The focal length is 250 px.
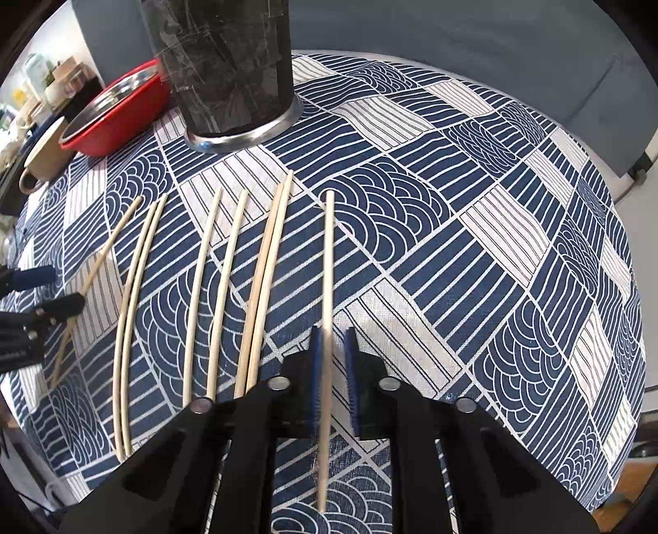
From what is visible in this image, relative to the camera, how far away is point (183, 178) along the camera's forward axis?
169 mm

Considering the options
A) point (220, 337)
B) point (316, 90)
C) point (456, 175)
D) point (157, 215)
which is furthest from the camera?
point (316, 90)

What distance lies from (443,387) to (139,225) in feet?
0.77

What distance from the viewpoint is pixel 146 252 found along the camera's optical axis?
143mm

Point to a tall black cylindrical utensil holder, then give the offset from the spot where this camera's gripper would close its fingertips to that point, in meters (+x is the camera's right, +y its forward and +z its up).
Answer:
(226, 74), offset (-0.069, -0.010, 0.170)

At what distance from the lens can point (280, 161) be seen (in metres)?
0.17

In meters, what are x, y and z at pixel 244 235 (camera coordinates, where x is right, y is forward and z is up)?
(-0.052, 0.150, 0.024)

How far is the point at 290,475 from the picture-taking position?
10.0 centimetres

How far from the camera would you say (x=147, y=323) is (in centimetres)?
12.7

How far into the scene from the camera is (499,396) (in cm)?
11.4

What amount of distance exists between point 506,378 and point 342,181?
17.0 centimetres

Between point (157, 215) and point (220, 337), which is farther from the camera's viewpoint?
point (157, 215)

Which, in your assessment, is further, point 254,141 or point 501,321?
point 254,141

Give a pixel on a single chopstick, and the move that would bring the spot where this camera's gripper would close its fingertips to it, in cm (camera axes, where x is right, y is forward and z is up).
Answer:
(328,267), offset (-0.1, 1.2, 4.0)

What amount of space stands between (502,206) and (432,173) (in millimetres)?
67

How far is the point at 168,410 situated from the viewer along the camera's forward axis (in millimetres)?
109

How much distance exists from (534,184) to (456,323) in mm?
187

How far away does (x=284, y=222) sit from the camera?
6.04 inches

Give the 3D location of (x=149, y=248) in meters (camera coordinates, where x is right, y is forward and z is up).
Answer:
(-0.126, 0.146, 0.018)
